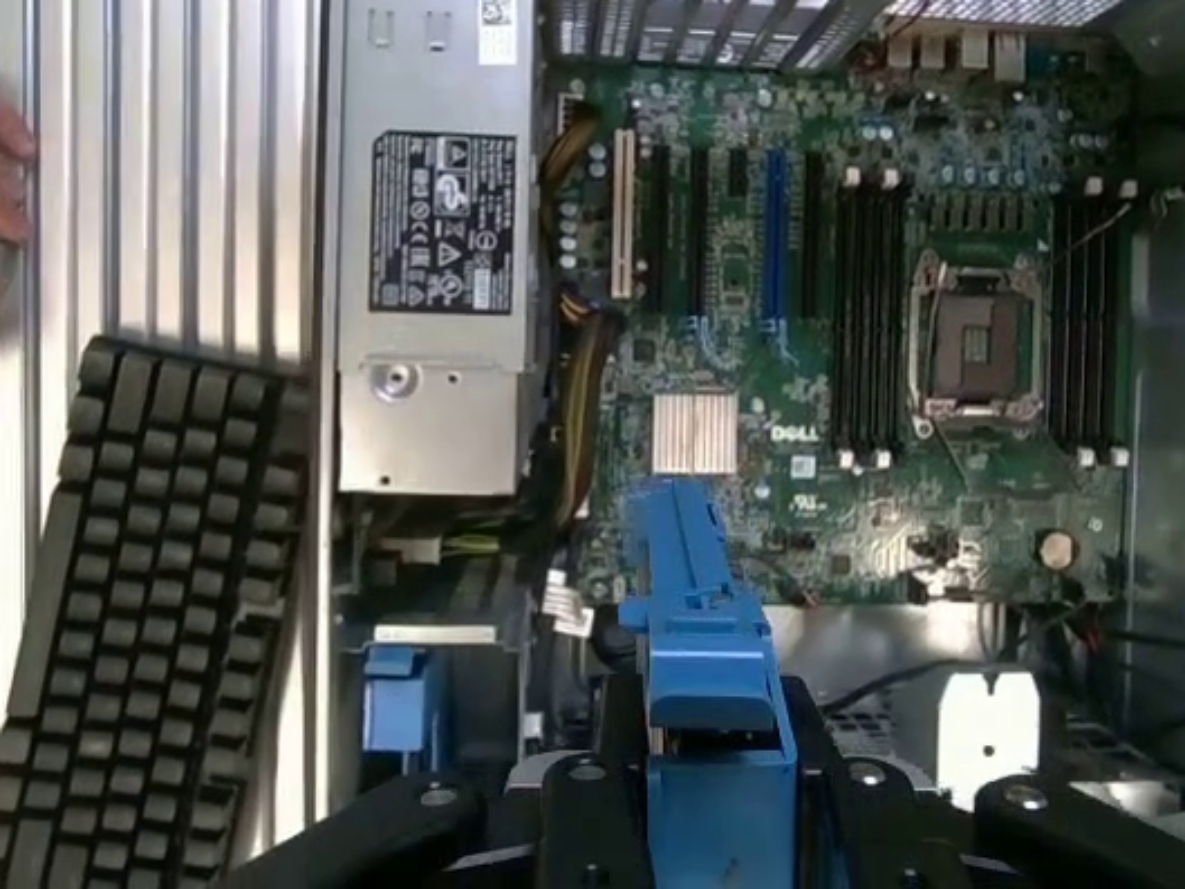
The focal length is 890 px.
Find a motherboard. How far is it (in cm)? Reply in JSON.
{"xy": [863, 267], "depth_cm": 48.0}
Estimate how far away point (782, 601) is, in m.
0.480
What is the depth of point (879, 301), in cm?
48.1
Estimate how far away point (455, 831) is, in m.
0.100
